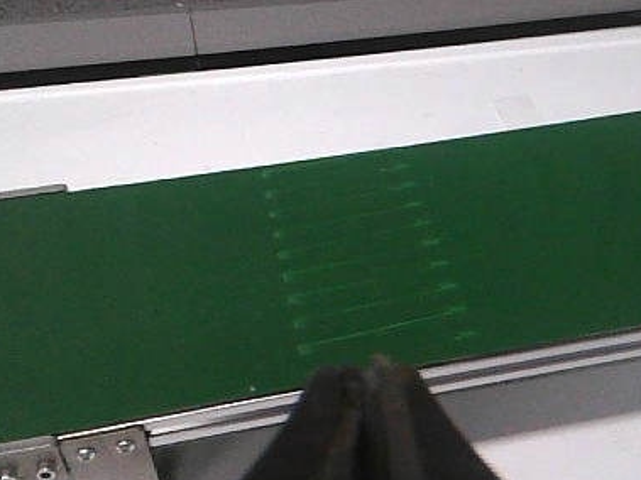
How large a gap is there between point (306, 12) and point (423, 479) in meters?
0.57

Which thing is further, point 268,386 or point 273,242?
point 273,242

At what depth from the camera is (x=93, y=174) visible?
561 millimetres

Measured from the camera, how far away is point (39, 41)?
2.001 ft

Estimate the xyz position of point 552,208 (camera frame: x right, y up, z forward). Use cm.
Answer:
(12.1, 1.6, 42.6)

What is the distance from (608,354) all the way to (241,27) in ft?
1.25

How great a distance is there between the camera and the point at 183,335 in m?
0.38

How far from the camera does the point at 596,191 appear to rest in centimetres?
43.4

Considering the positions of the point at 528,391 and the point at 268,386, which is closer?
the point at 268,386

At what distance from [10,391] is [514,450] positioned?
23.4cm

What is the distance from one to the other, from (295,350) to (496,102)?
0.32 metres

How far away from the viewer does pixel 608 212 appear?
422mm

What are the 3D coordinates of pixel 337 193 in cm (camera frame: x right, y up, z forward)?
(0.9, 2.5, 44.0)

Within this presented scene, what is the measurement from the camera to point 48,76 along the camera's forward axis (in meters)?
0.64

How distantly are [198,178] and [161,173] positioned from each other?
0.387 ft

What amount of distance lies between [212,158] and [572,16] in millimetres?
317

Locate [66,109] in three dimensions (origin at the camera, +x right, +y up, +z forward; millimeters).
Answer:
(-183, 95, 611)

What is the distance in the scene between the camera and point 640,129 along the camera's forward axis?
0.47 meters

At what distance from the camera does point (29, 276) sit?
0.41 metres

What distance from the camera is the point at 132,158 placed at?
1.874 feet

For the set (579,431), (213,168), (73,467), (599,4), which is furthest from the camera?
(599,4)

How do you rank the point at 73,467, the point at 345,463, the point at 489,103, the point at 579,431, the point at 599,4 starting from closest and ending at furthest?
the point at 345,463, the point at 73,467, the point at 579,431, the point at 489,103, the point at 599,4

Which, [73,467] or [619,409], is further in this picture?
[619,409]
